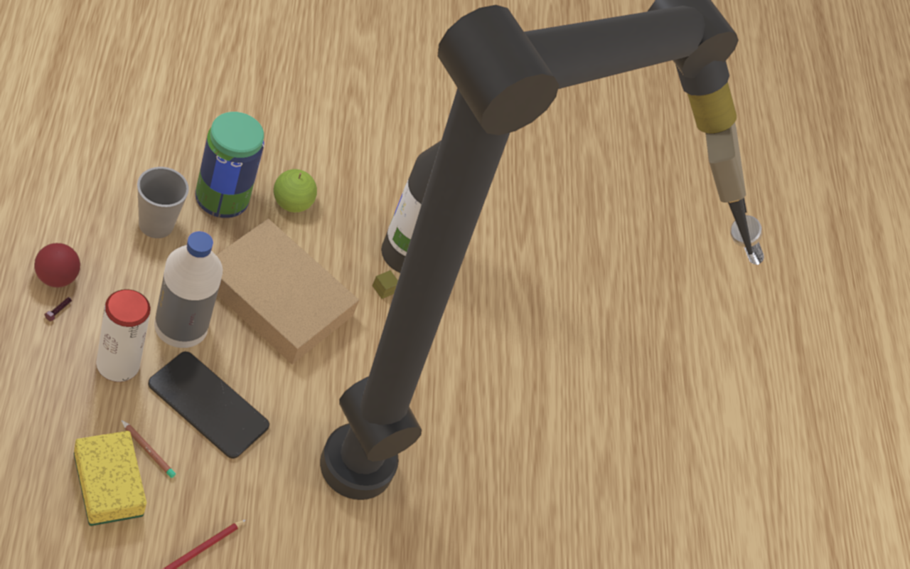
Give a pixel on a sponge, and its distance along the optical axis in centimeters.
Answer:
(109, 478), 161.3 centimeters

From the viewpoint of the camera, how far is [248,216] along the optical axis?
1929mm

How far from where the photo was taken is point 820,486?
1940 mm

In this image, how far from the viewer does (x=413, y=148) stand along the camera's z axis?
2.088 m

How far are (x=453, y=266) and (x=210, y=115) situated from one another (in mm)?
788

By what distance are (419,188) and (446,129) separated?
610 mm

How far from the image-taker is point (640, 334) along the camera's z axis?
200.5 cm

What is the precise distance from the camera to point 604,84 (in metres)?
2.287

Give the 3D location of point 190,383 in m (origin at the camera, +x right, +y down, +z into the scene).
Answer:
(-0.331, 0.124, 1.744)

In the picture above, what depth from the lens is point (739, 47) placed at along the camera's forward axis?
8.011 ft

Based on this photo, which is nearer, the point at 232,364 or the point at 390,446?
the point at 390,446

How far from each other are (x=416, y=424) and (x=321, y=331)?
246 millimetres

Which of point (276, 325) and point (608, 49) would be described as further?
point (276, 325)

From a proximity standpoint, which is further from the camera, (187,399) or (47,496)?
(187,399)

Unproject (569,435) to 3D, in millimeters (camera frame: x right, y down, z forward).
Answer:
(154, 203, 1870)

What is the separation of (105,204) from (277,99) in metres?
0.330

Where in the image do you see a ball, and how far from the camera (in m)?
(57, 264), 1.737 m

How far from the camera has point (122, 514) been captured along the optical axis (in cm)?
161.0

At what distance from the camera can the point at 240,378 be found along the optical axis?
177.8 cm
